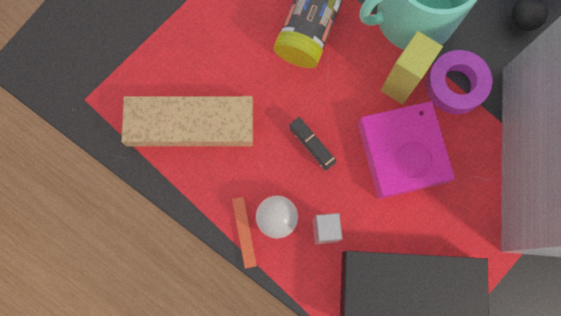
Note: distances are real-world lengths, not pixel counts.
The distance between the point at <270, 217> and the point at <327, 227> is 2.1 inches.
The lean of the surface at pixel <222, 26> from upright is 90 deg.
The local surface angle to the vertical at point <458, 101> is 90 deg.
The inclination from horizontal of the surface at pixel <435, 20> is 90 deg.
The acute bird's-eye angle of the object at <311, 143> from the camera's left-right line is 51 deg.
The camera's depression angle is 79 deg.
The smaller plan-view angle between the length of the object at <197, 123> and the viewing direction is 89 deg.
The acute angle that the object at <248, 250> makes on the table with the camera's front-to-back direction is 12 deg.
